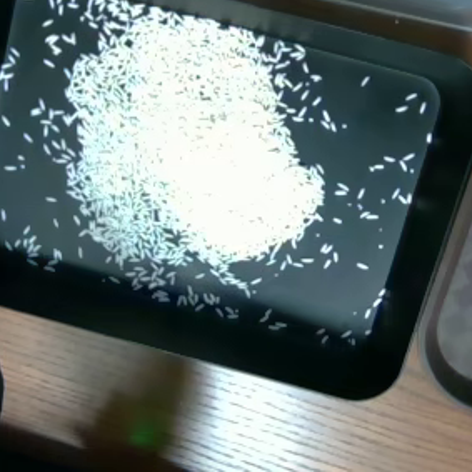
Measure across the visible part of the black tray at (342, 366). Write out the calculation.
Physical size ~ 19.9 cm
Edges: (144, 342), (234, 2)
Apparent size = sqrt((234 - 144)**2 + (342 - 2)**2) = 352 px
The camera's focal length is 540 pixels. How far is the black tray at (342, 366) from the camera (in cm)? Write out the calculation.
Depth = focal length * physical size / apparent size = 540 * 19.9 / 352 = 30.5 cm
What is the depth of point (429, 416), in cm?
32.7
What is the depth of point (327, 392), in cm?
29.9
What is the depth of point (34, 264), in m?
0.330
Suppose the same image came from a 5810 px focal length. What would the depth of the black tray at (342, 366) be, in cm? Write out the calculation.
Depth = focal length * physical size / apparent size = 5810 * 19.9 / 352 = 328.5 cm
